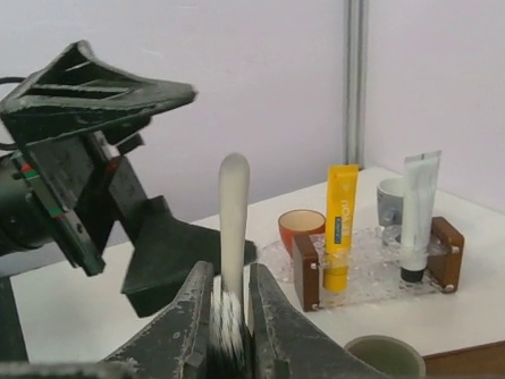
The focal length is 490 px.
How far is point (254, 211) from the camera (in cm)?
85.1
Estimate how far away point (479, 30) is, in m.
0.715
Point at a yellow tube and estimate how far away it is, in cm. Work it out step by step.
Position in the image: (343, 174)
Edges: (335, 291), (343, 165)
Span in the image = √((343 - 335)² + (291 - 165)²) = 126 px
Real span ≈ 14.9 cm
Depth = focal length × real span / span in the image = 490 × 14.9 / 126 = 57.9 cm
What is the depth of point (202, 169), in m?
0.885
